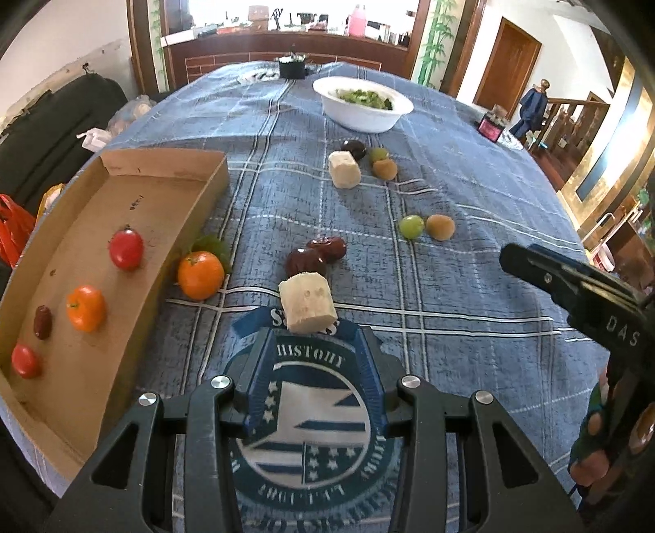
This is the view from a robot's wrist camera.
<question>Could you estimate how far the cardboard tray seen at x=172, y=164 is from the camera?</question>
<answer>About 9 in</answer>
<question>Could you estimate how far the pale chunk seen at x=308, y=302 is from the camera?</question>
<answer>About 6 in</answer>
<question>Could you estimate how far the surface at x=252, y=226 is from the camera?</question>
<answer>About 8 in</answer>
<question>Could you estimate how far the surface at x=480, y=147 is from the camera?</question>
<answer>About 15 in</answer>
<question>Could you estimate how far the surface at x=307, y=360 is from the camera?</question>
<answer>About 6 in</answer>
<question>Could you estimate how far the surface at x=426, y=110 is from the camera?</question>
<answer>About 17 in</answer>
